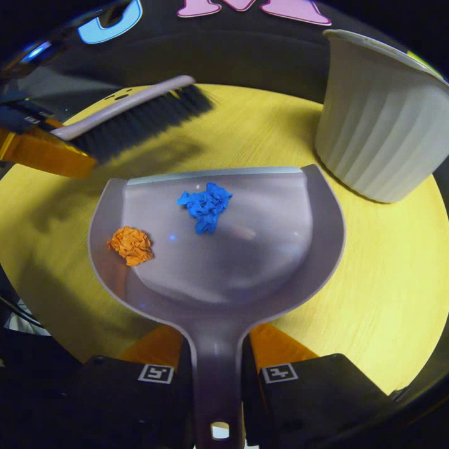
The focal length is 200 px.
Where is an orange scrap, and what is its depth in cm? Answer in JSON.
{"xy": [131, 244], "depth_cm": 16.2}
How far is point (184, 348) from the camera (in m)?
0.090
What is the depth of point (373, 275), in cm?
13.9
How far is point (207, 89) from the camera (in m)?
0.384
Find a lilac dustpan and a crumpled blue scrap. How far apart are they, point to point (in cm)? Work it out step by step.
Lilac dustpan: at (250, 255), depth ≈ 15.8 cm
Crumpled blue scrap: at (204, 204), depth ≈ 17.3 cm
Gap in the image plane ≈ 6.1 cm
Depth gap = 17.3 − 15.8 = 1.5 cm
Distance = √(gap in the image plane² + depth gap²) = √(6.1² + 1.5²) = 6.3 cm
